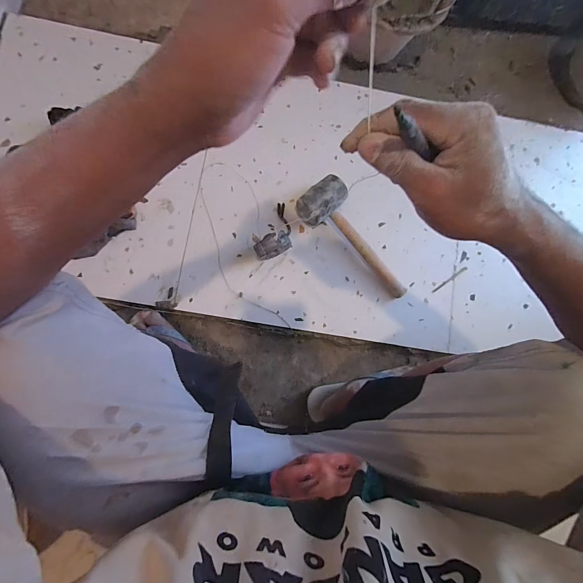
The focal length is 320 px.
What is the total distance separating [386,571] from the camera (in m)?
0.200

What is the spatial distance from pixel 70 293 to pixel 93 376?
7.1 centimetres

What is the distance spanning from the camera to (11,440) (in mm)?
205

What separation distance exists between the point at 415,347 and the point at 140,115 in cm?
69.5

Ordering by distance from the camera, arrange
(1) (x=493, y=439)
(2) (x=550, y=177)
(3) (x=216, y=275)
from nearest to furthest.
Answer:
(1) (x=493, y=439) < (3) (x=216, y=275) < (2) (x=550, y=177)

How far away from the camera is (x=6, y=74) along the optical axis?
2.371 ft

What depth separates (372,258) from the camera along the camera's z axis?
0.695m

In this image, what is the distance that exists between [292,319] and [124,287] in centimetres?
36.0

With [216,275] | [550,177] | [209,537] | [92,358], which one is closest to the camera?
[209,537]

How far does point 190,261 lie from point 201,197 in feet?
0.477

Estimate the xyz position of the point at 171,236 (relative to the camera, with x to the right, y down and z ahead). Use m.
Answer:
(-0.259, -0.119, 0.700)

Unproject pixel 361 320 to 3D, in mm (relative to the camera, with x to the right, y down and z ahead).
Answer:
(154, 64, 711)

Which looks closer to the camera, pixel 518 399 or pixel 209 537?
pixel 209 537

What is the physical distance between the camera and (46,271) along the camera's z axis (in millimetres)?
223

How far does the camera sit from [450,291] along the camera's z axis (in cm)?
74.1

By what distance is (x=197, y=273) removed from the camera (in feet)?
2.289

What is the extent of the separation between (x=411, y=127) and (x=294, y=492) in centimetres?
31.6

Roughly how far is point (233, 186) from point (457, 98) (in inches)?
24.46

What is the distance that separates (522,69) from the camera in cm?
84.2

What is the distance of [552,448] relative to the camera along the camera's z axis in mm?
258

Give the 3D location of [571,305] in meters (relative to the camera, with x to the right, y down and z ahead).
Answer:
(0.229, 0.011, 0.265)

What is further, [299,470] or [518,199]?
[299,470]

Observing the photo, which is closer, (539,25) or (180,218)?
(180,218)
